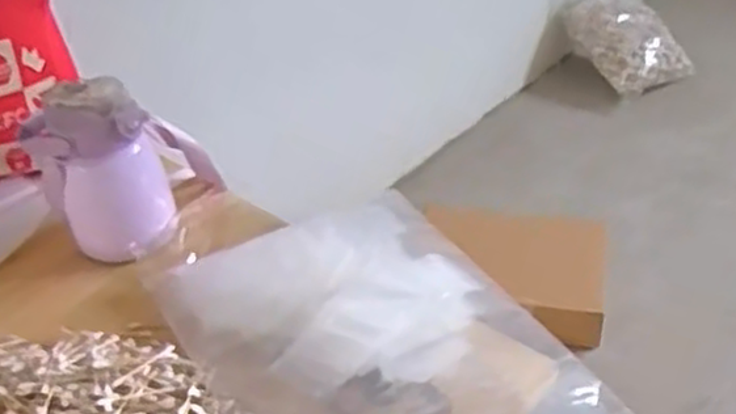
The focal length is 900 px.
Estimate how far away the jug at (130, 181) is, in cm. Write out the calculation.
Opposite edges: (51, 86), (167, 233)
Real size ≈ 18.9 cm
Size in the image = √((167 - 51)² + (233 - 86)²) = 187 px
Distance from the camera = focal length × real size / size in the image = 900 × 18.9 / 187 = 91.0 cm
